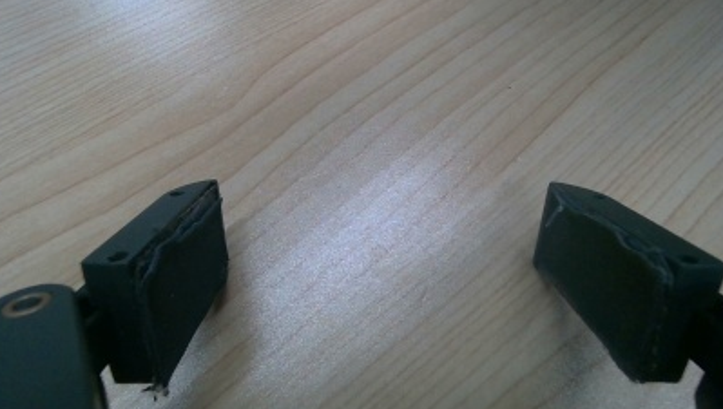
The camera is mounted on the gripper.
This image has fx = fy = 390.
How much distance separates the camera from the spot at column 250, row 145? 4.6 inches
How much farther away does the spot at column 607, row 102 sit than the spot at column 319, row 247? 1.0 inches
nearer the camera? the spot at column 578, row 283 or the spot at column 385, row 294 The spot at column 578, row 283
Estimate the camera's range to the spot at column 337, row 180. 4.5 inches
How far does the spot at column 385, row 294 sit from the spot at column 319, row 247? 0.8 inches
